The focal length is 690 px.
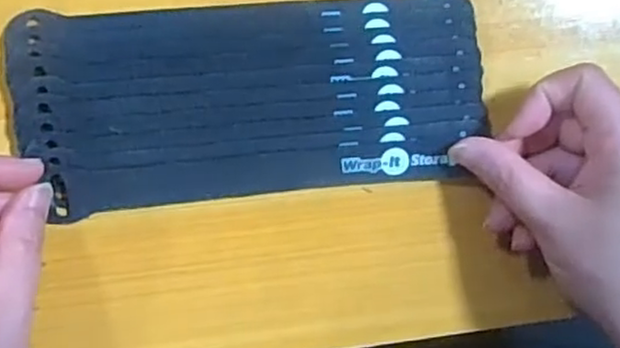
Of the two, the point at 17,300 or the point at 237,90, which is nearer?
the point at 17,300

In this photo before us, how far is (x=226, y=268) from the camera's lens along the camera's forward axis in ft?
1.041

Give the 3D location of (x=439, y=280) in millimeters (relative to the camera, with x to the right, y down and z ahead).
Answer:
(61, 50, 325)

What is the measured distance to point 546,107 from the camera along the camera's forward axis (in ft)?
0.965

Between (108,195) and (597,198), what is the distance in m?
0.203

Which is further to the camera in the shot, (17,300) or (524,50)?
(524,50)

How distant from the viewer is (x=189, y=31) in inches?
12.06

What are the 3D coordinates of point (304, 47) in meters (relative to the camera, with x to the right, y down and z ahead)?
(-0.002, -0.056, 0.307)

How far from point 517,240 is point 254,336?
0.127 meters

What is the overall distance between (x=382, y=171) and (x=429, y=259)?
1.91 inches

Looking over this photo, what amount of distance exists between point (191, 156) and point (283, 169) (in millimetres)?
41

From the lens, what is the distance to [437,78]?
0.311 metres

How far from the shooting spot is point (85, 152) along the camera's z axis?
0.972 ft

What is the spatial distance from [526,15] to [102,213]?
0.212 meters

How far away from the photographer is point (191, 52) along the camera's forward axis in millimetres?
305

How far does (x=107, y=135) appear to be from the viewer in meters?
0.297

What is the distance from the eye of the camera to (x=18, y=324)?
0.881 feet

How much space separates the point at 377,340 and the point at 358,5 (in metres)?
0.154

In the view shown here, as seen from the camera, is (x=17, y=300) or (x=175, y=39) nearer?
(x=17, y=300)

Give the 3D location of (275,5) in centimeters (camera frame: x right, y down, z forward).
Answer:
(-1.6, -7.6, 30.9)

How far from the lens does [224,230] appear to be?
313 millimetres
